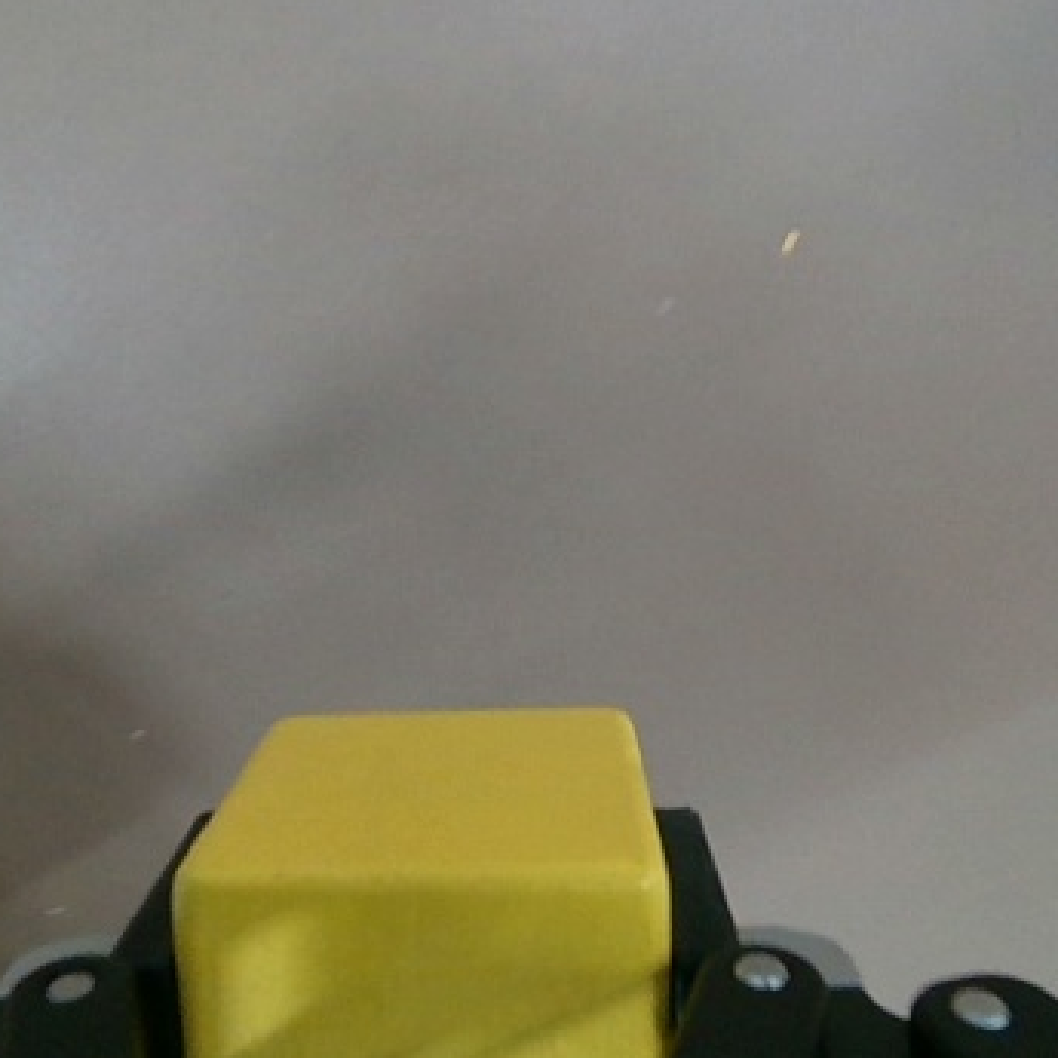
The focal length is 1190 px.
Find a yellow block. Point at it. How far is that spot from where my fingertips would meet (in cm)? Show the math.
Where the fingertips would meet: at (447, 866), depth ≈ 16.4 cm
Yellow block: at (418, 903), depth ≈ 11.9 cm
Forward = object depth − fingertip depth = 11.9 − 16.4 = -4.5 cm
Right of the fingertips ≈ 0.0 cm
Down from the fingertips ≈ -1.2 cm
Straight-line distance = √(forward² + right² + down²) = √((-4.5)² + 0.0² + (-1.2)²) = 4.7 cm
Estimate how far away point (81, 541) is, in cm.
43.4
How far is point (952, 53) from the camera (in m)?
0.363
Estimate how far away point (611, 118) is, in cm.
37.3
